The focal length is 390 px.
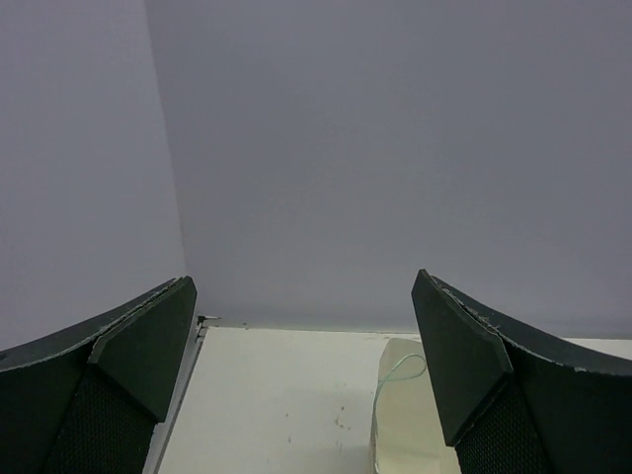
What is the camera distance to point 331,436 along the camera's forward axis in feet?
2.255

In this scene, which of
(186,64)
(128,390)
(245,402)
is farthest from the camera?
(245,402)

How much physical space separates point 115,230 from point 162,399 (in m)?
0.515

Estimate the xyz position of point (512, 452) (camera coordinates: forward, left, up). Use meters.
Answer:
(0.077, -0.038, -0.043)

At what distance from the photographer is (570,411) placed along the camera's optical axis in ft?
0.197

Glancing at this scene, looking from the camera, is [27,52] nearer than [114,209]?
Yes

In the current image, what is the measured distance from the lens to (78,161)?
1.528 ft

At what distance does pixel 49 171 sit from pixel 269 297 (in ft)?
1.879

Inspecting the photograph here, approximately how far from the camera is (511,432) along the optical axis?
0.076 meters

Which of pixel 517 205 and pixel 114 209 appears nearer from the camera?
pixel 114 209

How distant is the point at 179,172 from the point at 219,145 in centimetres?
10.4

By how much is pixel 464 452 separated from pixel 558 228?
850mm

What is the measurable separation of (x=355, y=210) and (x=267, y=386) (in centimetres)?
39.8

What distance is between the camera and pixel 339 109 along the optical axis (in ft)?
2.263

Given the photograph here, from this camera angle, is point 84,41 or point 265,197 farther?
point 265,197

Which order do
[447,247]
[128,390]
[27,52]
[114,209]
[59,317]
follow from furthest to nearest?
1. [447,247]
2. [114,209]
3. [59,317]
4. [27,52]
5. [128,390]

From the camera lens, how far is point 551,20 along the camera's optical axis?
1.997ft

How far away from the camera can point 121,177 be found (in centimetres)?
56.8

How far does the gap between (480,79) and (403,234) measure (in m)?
0.327

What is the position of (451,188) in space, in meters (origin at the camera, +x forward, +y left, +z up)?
(0.765, -0.257, 0.103)

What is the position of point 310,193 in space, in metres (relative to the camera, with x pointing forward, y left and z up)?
(0.777, 0.024, 0.095)

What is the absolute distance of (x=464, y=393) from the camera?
0.094 m

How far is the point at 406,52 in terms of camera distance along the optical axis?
2.094 ft
